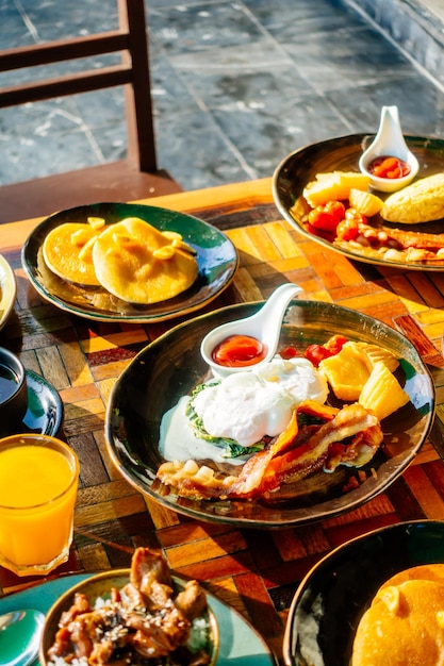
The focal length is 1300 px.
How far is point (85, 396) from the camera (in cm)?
116.5
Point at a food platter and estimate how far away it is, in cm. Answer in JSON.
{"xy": [188, 370], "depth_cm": 116.9}
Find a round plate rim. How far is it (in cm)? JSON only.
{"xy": [235, 519], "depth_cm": 100.7}
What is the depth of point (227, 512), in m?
1.03
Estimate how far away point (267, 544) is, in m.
1.04
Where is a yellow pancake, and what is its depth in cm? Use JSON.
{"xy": [143, 262], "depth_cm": 126.1}
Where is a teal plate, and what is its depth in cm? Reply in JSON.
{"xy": [115, 307], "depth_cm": 124.3}
